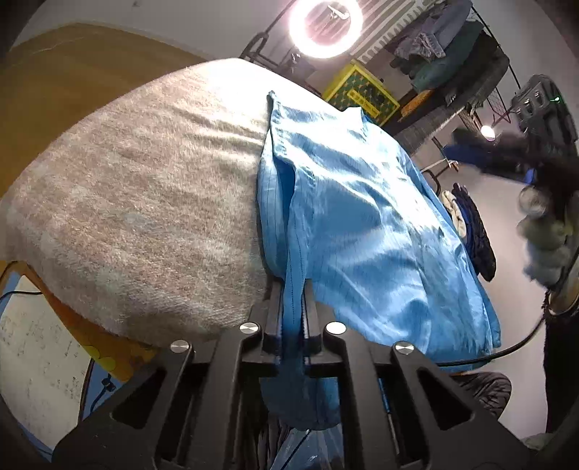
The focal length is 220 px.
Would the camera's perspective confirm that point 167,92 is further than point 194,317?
Yes

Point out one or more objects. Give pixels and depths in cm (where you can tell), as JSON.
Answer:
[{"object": "light blue garment", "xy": [362, 224], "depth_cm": 18.9}, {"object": "grey checked blanket", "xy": [137, 202], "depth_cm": 11.0}, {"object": "bright ring light", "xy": [323, 25]}, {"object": "yellow crate", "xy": [362, 92], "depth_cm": 90.5}]

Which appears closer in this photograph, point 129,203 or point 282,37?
point 129,203

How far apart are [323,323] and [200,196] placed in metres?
0.11

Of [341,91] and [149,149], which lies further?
[341,91]

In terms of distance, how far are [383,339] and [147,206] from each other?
0.571ft

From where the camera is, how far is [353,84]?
0.88m

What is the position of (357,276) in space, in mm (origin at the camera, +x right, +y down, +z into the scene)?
(49, 35, 154)

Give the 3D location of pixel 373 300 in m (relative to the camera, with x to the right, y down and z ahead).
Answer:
(0.062, 0.053, 0.150)

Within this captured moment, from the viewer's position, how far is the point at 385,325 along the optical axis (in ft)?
0.46

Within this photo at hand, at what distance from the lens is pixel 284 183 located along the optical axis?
0.17 metres

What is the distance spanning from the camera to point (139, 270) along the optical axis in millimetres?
91

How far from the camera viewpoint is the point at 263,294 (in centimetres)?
12.2

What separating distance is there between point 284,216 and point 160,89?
21.7 centimetres

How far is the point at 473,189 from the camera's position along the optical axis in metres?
1.30

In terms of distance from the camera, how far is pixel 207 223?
13.0 cm

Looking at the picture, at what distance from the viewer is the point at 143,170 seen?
12.4 centimetres

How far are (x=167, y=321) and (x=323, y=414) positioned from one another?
9.8 centimetres
